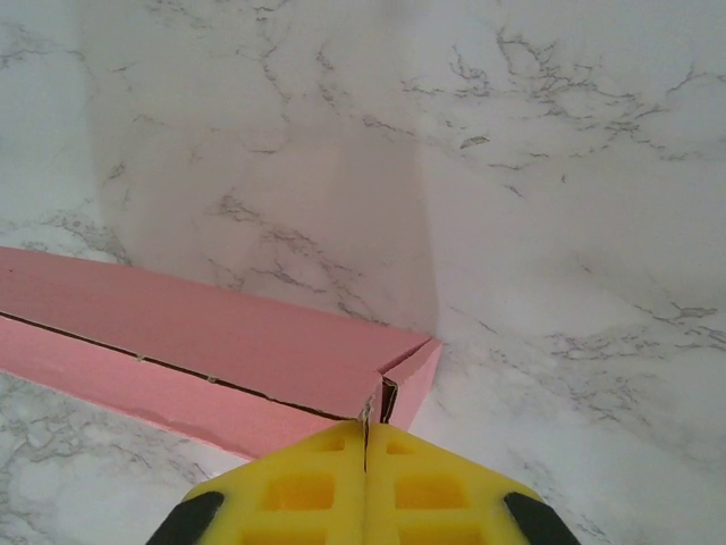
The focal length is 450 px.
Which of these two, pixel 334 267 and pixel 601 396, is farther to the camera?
pixel 334 267

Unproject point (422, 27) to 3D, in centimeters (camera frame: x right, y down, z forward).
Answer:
(3.3, -13.9, 24.8)

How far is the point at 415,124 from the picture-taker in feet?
0.797

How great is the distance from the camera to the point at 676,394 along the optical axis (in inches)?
7.82

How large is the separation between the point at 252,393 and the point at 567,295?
0.560ft

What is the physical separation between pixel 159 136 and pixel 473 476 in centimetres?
28.7

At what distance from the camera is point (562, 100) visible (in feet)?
0.740

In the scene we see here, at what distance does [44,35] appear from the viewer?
319mm

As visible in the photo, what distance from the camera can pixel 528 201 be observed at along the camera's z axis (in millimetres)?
224

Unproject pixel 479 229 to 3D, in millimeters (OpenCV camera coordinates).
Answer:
(60, -24, 228)

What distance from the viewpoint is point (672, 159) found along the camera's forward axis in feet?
0.689

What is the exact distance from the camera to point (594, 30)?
225mm

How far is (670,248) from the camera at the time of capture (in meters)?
0.206

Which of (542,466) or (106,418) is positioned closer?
(542,466)

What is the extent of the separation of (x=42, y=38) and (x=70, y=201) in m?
0.129

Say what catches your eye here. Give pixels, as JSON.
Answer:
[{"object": "paper box", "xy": [204, 329]}]

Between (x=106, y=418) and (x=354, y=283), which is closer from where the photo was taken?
(x=354, y=283)

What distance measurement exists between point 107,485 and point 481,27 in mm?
339
